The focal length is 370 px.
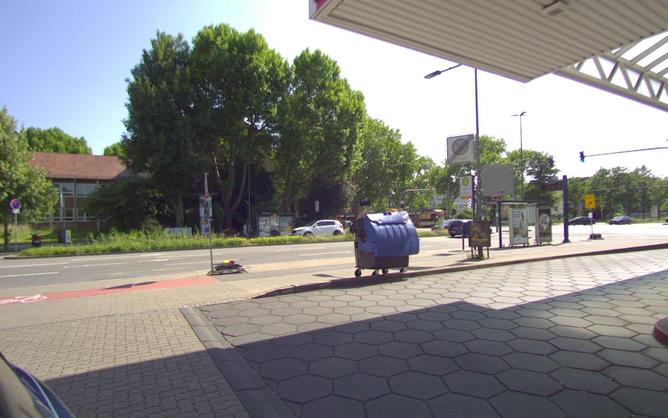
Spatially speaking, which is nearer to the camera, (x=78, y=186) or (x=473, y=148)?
(x=473, y=148)

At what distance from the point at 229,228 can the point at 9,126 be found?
2232cm

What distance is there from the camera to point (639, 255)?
12145mm

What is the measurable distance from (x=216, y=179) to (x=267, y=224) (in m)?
11.5

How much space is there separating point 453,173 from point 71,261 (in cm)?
7103

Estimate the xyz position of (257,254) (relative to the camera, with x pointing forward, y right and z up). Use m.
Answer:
(19.30, -4.02, -2.29)

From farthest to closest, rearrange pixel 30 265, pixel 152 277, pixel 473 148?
pixel 30 265 → pixel 473 148 → pixel 152 277

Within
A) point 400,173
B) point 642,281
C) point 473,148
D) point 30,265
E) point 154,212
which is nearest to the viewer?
point 642,281

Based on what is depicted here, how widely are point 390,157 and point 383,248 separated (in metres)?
56.9

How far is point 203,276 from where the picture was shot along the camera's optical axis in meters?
10.7

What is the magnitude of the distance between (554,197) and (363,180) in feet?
123

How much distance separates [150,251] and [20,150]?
1194cm

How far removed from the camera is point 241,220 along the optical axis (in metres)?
45.0

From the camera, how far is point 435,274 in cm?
890

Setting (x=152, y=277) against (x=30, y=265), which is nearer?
(x=152, y=277)

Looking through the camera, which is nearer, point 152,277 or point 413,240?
point 413,240

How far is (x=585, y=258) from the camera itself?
11.4m

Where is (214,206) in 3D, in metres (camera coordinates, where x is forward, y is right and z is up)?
(40.43, -13.10, 0.25)

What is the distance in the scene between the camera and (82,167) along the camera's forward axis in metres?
61.8

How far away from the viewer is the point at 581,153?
29009 millimetres

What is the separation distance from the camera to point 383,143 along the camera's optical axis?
64.2 metres

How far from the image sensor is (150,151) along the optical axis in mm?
33406

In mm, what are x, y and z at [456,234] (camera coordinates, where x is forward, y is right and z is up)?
(30110, 10070, -1990)
